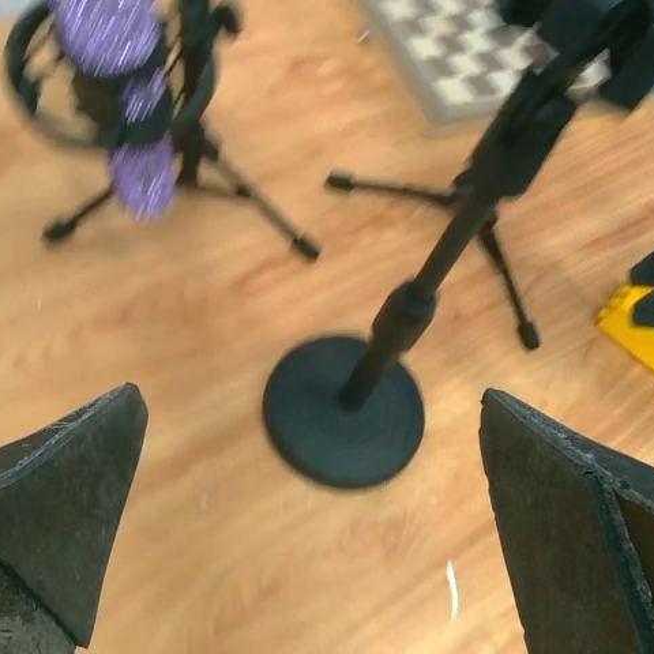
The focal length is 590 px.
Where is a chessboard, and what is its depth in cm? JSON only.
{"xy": [462, 55], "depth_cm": 58.7}
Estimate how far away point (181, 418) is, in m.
0.379
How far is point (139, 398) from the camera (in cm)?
14.9
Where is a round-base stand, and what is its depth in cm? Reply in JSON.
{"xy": [349, 448], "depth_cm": 37.3}
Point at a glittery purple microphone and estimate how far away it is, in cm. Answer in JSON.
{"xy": [109, 30], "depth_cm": 24.2}
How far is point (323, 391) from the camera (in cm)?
38.9
